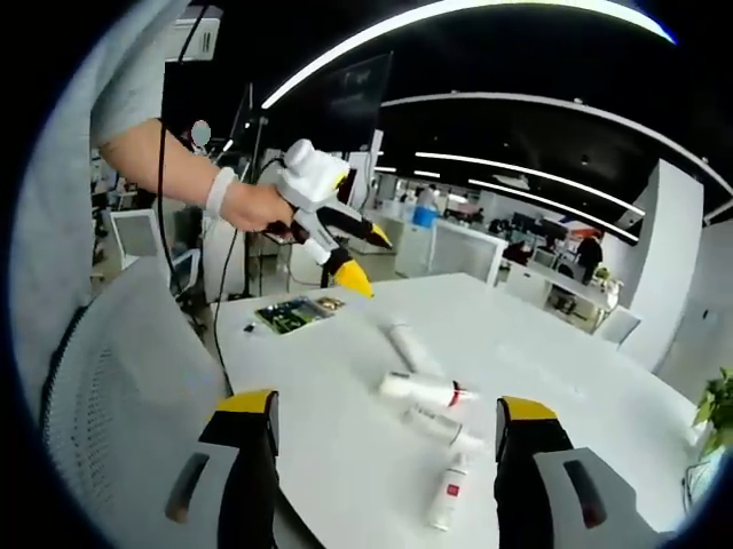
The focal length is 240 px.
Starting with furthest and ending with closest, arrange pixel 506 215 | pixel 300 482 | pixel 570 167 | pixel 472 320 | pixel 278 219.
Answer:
1. pixel 506 215
2. pixel 570 167
3. pixel 472 320
4. pixel 278 219
5. pixel 300 482

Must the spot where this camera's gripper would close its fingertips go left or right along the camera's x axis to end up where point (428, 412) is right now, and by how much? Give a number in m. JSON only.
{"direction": "right", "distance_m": 0.055}

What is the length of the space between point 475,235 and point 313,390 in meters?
1.14

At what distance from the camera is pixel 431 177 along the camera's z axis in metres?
5.31

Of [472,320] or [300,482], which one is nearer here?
[300,482]

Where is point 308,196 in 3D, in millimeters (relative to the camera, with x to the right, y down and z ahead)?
(-83, -102, 253)

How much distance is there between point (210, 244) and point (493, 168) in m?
5.42

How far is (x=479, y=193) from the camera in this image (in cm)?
487.6

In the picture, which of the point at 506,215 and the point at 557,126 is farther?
the point at 506,215

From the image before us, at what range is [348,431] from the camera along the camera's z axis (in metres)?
0.28

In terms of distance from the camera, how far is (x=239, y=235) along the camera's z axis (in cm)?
154.2

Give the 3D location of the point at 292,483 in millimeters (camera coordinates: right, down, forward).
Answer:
(-99, 218, 188)

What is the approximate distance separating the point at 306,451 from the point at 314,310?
1.195 feet

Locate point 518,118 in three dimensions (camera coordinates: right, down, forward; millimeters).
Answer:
(1915, -2374, 2400)

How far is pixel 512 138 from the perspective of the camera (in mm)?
3063

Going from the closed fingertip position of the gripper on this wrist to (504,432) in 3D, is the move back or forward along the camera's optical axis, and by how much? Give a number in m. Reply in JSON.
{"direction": "back", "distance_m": 0.053}

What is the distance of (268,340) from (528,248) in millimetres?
2592

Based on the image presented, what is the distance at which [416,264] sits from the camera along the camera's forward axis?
315.8 centimetres

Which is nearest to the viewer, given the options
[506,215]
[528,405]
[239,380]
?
[528,405]

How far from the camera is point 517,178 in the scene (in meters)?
4.46

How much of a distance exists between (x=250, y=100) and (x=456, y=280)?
1.59 meters

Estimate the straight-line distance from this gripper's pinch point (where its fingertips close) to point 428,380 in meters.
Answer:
0.26

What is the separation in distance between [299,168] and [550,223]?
5.34 meters

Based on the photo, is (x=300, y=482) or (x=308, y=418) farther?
(x=308, y=418)

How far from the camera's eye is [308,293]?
64.0cm

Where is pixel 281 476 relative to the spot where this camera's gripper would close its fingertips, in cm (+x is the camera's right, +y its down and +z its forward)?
(-12.5, 15.8, 6.4)

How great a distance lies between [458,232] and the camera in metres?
1.27
